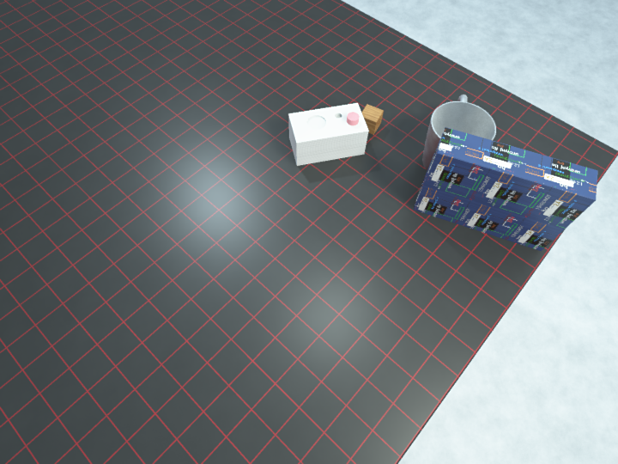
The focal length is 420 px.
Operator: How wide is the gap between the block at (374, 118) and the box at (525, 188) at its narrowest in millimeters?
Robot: 109 millimeters
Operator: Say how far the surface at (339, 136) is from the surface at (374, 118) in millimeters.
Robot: 78 millimeters
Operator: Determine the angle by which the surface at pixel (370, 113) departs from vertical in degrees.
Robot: 89 degrees
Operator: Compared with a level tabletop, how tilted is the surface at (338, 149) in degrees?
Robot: 90 degrees
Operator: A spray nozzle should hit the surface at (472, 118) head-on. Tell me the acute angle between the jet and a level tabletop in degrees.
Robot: 4 degrees
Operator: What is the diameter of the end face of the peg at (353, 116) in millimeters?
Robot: 17 millimeters
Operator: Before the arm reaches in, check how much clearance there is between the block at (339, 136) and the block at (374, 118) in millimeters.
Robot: 4 millimeters
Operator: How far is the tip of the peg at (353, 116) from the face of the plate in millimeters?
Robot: 9 millimeters
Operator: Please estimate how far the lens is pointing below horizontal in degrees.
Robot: 60 degrees
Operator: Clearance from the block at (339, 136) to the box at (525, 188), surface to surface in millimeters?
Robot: 93 millimeters
